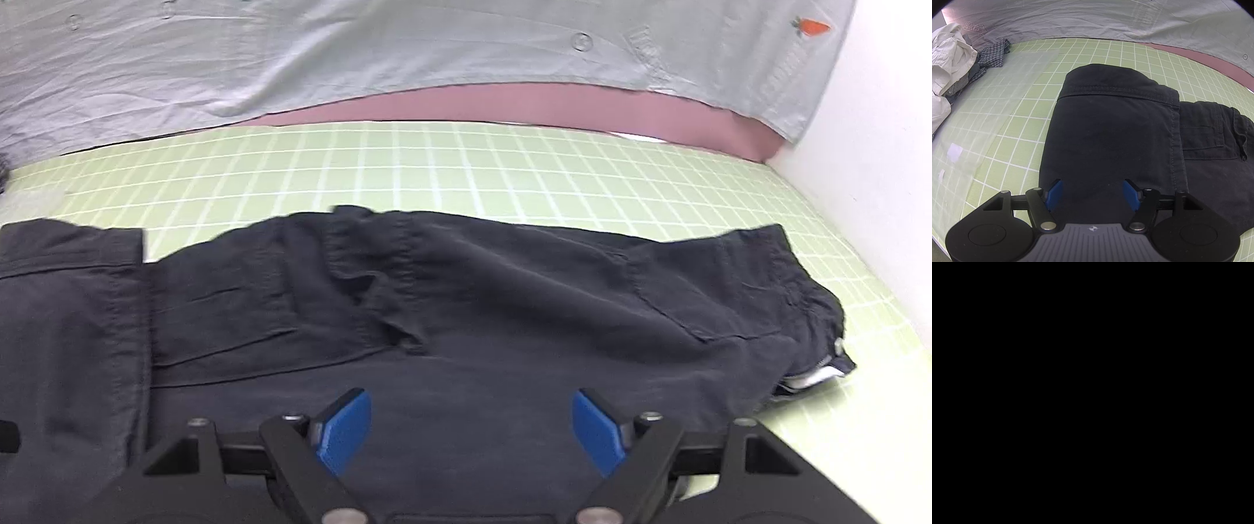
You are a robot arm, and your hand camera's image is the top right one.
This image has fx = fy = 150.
**Please compute the straight-line distance between the green grid mat located at (1016, 120) and pixel (1196, 61). In cm, please.**
About 59.3 cm

**please estimate depth for the green grid mat located at (1016, 120)
In cm, please.**
About 25.3 cm

**Pixel (1055, 173) is how far from the camera in cm?**
About 16.1 cm

